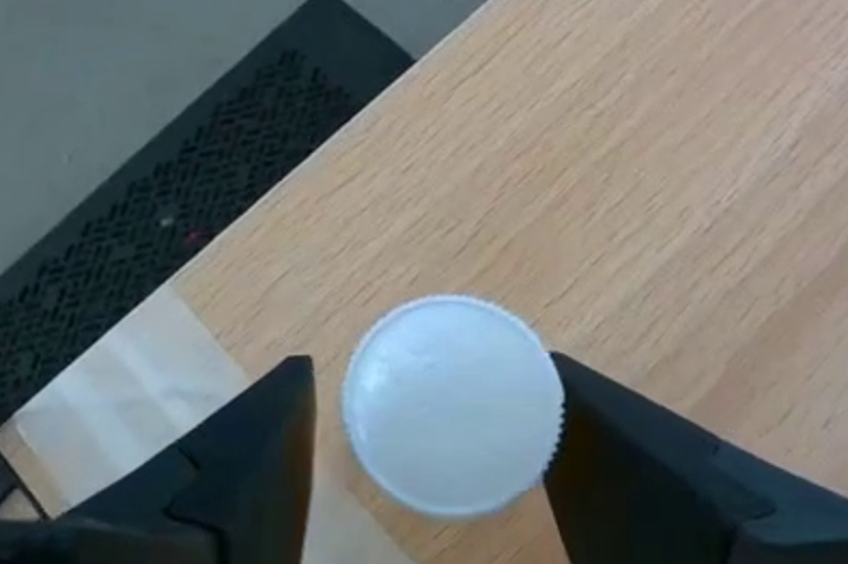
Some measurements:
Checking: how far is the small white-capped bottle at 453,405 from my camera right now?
8.0 centimetres
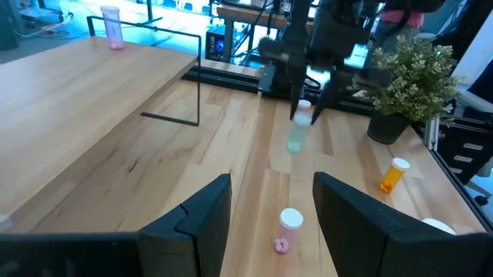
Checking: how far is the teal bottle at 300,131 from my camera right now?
41.0 centimetres
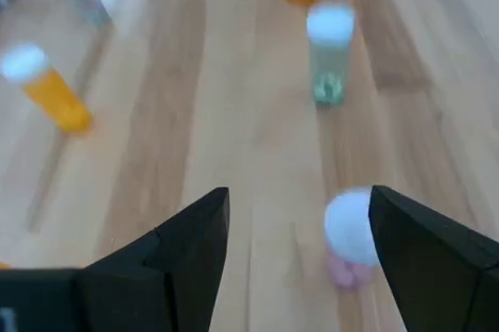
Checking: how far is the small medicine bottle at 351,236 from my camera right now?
12.5 centimetres
